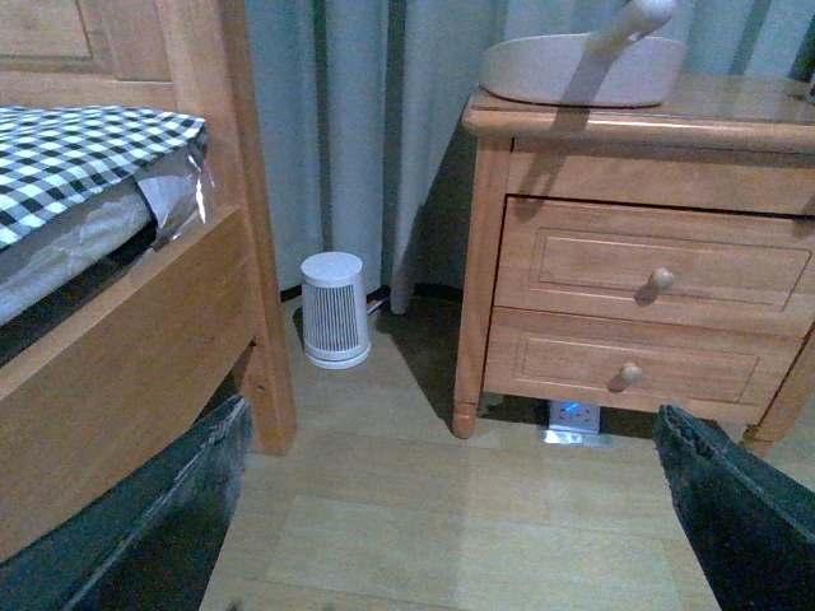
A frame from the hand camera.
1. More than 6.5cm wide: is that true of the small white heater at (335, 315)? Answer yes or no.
Yes.
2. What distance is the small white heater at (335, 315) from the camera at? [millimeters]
905
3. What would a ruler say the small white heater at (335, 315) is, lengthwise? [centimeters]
21.8
